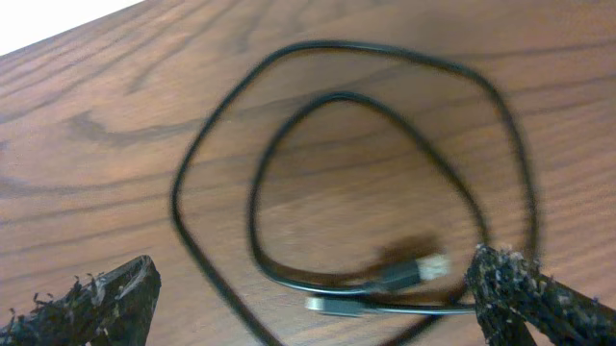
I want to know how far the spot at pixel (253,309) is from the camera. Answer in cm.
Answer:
about 17.0cm
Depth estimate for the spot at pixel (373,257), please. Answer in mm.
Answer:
about 166mm
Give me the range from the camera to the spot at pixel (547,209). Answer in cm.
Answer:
about 15.9cm
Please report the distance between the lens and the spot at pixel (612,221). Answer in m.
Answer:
about 0.154m
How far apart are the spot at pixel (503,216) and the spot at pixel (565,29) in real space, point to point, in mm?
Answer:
about 110mm
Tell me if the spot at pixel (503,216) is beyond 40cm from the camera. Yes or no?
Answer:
no
